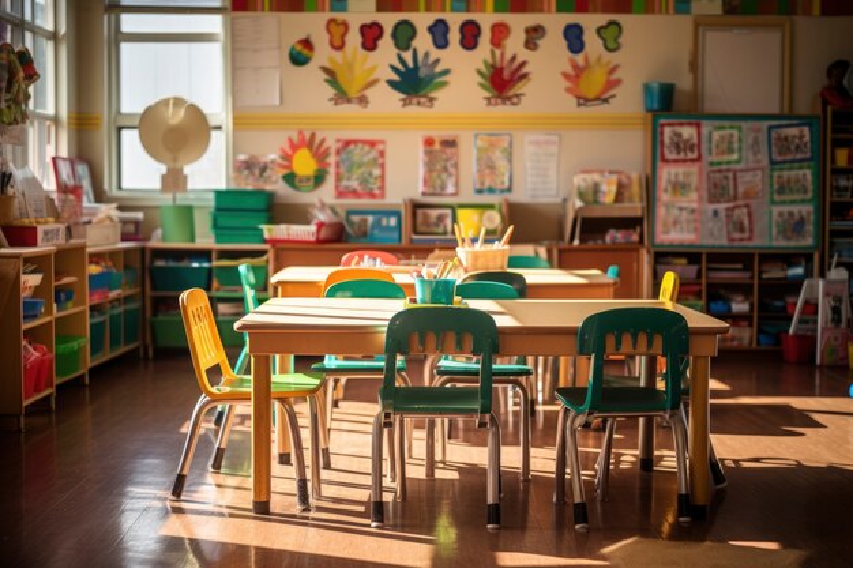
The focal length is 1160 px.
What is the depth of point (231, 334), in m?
8.727
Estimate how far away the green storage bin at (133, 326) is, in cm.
849.2
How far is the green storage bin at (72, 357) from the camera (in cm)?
693.4
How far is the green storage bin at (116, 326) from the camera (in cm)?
814.8
